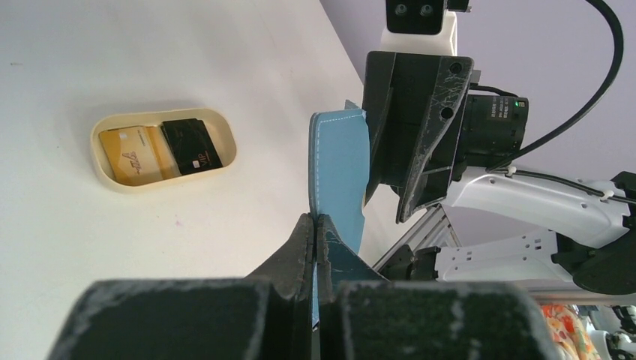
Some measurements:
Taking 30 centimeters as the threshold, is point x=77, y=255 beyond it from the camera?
yes
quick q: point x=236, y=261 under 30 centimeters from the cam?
no
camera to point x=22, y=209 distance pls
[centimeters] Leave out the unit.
36.3
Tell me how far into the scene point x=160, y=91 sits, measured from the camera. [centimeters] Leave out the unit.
50.0
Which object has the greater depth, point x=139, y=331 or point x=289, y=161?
point x=289, y=161
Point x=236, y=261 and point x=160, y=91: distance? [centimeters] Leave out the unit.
28.9
